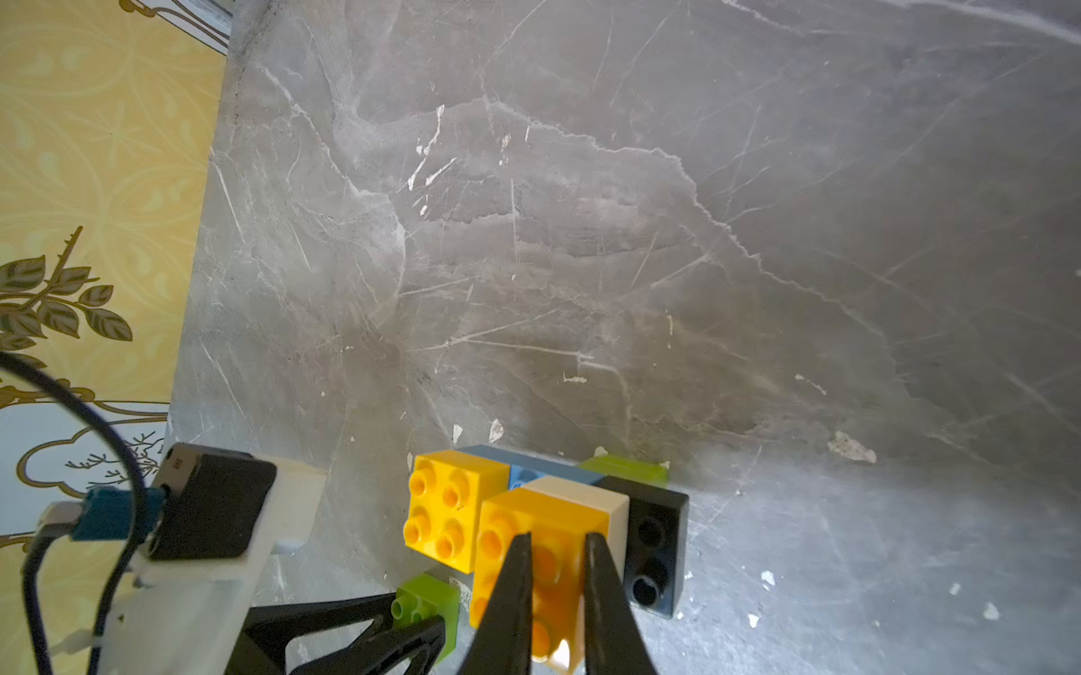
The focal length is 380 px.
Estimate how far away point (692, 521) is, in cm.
15.3
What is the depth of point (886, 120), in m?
0.137
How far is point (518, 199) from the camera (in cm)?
20.4
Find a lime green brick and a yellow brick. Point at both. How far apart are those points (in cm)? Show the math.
Lime green brick: pixel (647, 469), depth ≈ 15.0 cm
Yellow brick: pixel (456, 479), depth ≈ 11.6 cm
Offset across the image ≈ 6.8 cm
Depth offset = 15.0 − 11.6 = 3.4 cm
Straight-line distance = √(offset across the image² + depth offset²) = √(6.8² + 3.4²) = 7.6 cm
